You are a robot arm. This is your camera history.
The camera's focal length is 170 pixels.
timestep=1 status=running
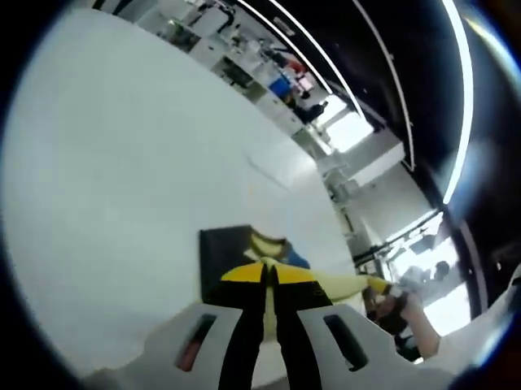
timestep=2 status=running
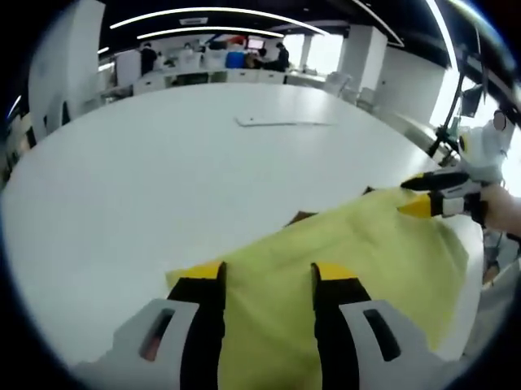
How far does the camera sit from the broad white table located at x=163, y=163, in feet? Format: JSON {"result_ft": 0.7}
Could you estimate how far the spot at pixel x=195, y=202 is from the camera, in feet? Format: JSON {"result_ft": 0.6}
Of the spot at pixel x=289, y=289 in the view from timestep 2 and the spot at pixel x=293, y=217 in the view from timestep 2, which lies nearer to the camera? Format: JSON {"result": "spot at pixel x=289, y=289 in the view from timestep 2"}
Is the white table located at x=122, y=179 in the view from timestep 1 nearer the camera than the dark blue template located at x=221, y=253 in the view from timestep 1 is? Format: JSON {"result": true}
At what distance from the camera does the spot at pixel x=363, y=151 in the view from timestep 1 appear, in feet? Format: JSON {"result_ft": 13.5}
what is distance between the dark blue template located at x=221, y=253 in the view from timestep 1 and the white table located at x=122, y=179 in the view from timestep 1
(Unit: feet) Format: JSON {"result_ft": 0.7}
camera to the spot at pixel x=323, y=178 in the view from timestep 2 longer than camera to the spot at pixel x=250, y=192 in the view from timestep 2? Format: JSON {"result": true}
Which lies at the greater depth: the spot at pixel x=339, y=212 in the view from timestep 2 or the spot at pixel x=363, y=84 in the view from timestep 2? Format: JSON {"result": "spot at pixel x=363, y=84 in the view from timestep 2"}
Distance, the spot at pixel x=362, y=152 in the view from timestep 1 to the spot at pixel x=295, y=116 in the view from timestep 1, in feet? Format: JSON {"result_ft": 9.1}
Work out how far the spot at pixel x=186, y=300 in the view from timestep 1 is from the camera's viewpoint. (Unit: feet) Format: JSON {"result_ft": 0.6}
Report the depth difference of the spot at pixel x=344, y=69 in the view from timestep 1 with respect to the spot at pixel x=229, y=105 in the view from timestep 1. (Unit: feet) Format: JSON {"result_ft": 10.7}
